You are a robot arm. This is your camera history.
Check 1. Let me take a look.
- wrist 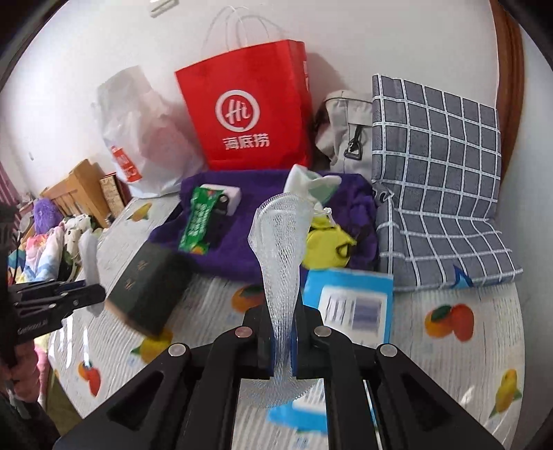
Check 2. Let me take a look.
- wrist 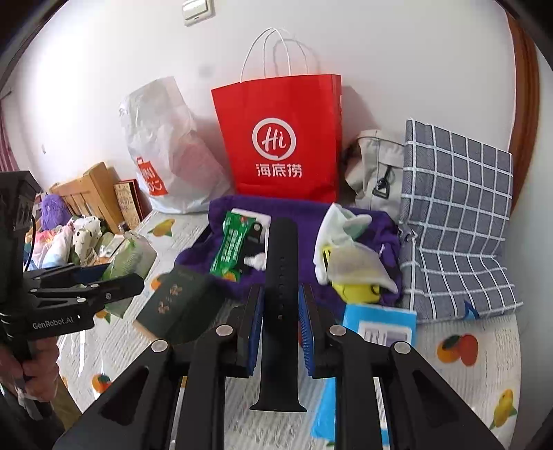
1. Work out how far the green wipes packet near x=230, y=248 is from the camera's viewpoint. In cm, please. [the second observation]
Around 35.5 cm.
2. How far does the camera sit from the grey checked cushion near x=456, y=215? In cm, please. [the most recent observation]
About 27.0 cm from the camera.
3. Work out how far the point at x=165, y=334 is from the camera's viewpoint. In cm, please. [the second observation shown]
Depth: 21.1 cm.
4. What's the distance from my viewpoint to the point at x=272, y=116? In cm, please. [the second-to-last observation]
33.1 cm or so.
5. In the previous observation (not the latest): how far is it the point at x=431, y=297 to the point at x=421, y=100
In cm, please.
Around 28.4 cm, point to point.
